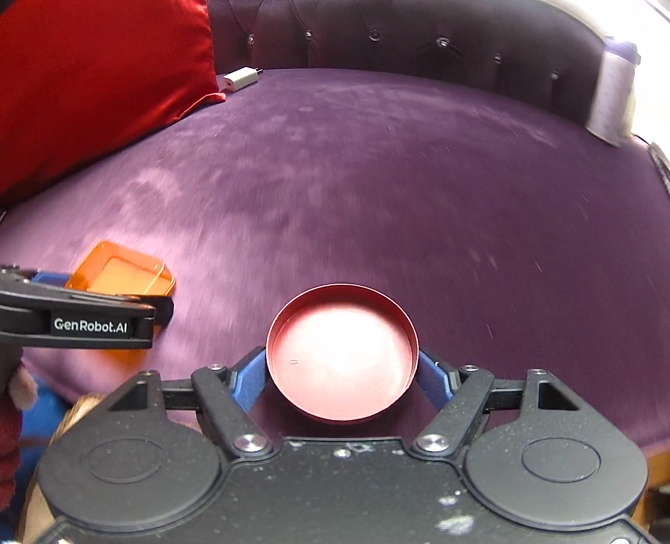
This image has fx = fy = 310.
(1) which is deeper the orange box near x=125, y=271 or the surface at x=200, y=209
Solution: the surface at x=200, y=209
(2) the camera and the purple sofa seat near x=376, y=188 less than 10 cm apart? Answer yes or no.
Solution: no
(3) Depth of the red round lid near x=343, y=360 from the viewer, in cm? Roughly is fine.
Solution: about 13 cm
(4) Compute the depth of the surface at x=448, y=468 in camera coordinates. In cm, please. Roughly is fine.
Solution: about 5 cm
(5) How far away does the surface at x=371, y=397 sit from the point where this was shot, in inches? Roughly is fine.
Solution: about 5 in
